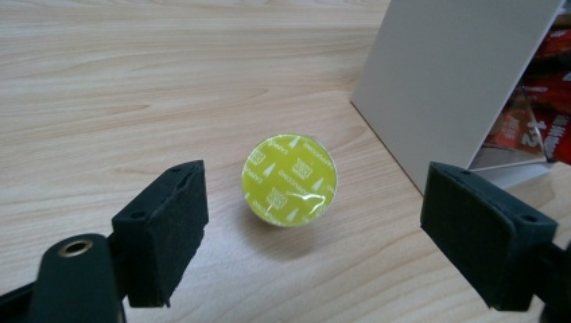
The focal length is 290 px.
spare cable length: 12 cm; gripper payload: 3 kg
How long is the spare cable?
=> 12 cm
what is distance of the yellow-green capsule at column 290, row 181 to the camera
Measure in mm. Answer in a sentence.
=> The depth of the yellow-green capsule at column 290, row 181 is 159 mm.
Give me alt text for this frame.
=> Black gripper fingers on either side of a round yellow-green-topped item on a wood-grain surface.
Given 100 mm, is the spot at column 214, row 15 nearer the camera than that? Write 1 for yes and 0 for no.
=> 0
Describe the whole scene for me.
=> Two black gripper fingers reach in from the lower left and right over a light wood-grain surface. Between them is a small round item with a yellow-green top that has white printing on it. At the right is a pale grey or white box, open on one side, with red packaging visible inside.
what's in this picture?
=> A small round item with a yellow-green printed top sits on a light wood-grain surface between two black gripper fingers, with a pale box at the upper right.
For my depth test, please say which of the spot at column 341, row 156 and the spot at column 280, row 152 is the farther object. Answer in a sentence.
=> Measured from the camera, the farther of the spot at column 341, row 156 and the spot at column 280, row 152 is the spot at column 341, row 156.
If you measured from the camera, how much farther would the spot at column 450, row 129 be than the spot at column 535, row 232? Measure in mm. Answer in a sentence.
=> The range offset of the spot at column 450, row 129 beyond the spot at column 535, row 232 is 120 mm.
